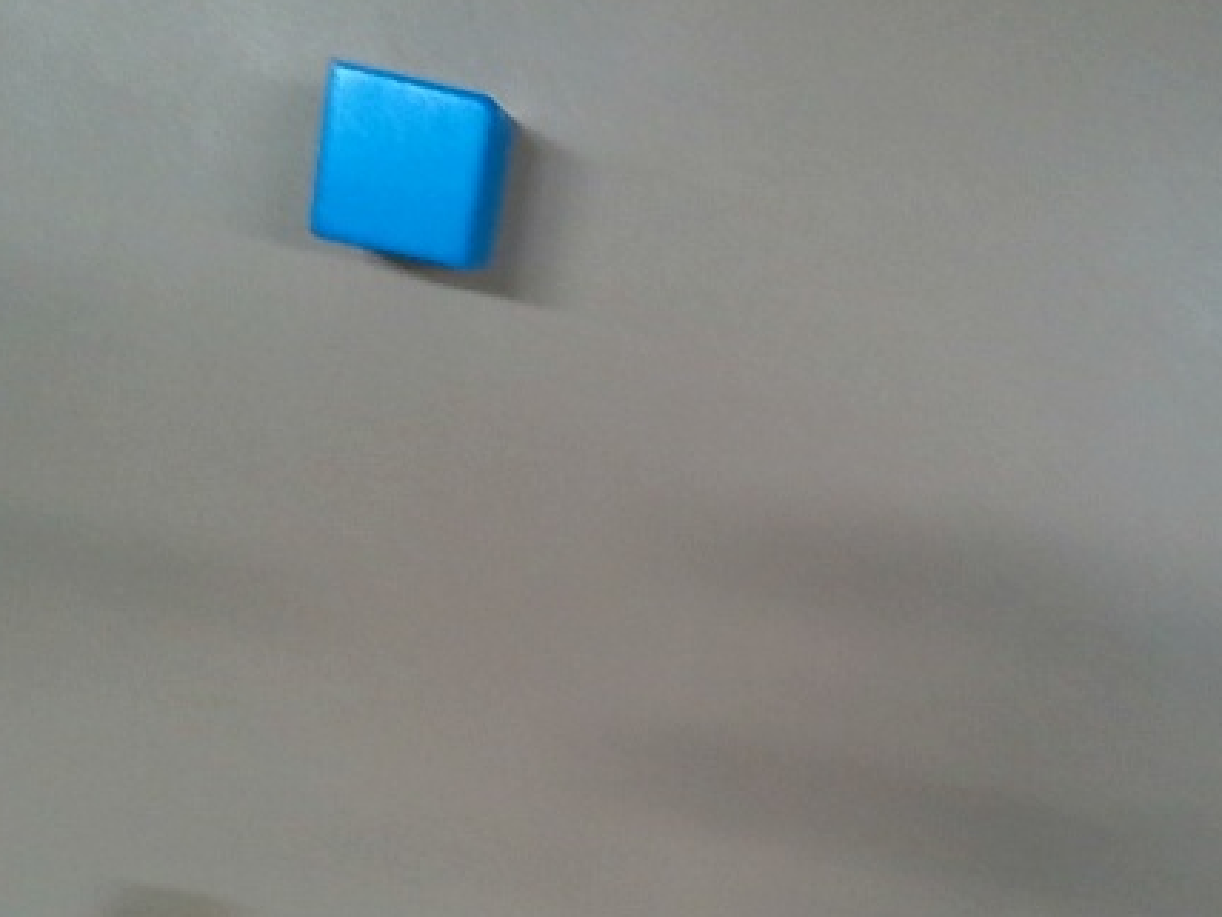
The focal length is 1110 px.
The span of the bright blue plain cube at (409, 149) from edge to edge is 54mm.
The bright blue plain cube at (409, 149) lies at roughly 330mm from the camera.
